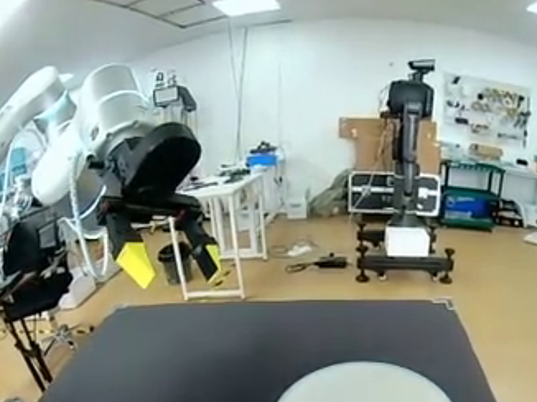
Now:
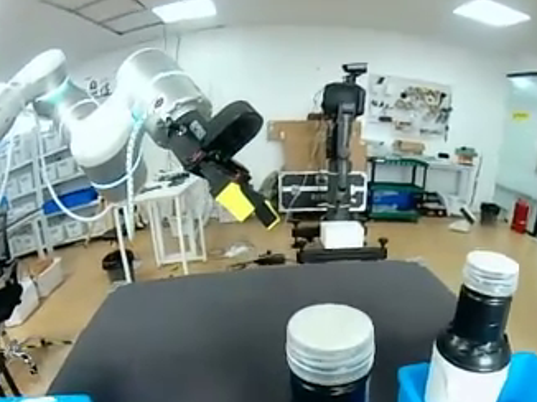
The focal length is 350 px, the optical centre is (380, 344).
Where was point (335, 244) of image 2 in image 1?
[398, 252]
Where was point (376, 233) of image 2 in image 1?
[445, 241]
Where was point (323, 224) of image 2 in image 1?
[388, 230]
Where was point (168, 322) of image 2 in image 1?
[140, 361]
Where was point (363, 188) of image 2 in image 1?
[436, 192]
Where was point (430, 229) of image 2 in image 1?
[504, 240]
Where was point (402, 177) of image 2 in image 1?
[478, 182]
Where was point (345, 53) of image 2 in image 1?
[417, 49]
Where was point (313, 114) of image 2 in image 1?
[384, 112]
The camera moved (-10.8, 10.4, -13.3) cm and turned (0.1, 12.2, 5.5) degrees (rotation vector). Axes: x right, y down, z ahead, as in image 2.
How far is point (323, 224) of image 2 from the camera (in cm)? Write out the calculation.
Same point in image 1: (388, 230)
Lens distortion: too large to triangulate
Depth ~ 247.7 cm
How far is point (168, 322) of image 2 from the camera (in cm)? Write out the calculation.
Same point in image 1: (140, 361)
Lens distortion: too large to triangulate
Depth ~ 49.2 cm
